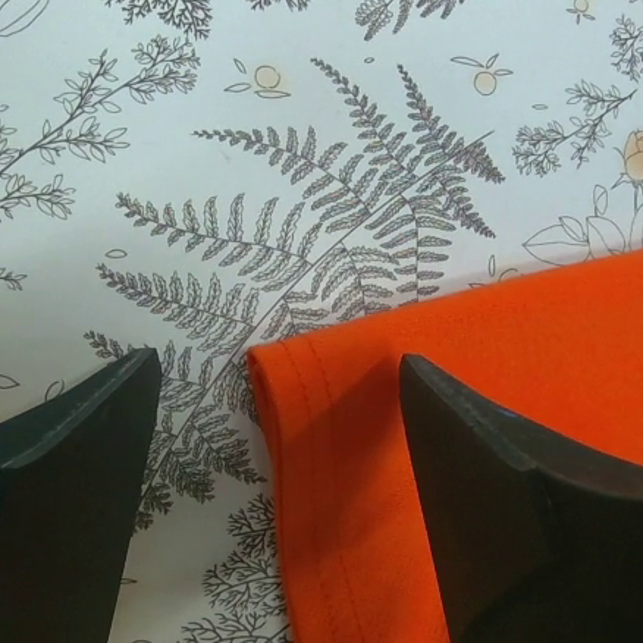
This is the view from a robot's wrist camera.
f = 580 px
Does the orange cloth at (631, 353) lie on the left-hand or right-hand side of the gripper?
My answer: right.
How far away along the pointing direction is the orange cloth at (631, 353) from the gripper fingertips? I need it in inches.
Roughly 0.9 inches.
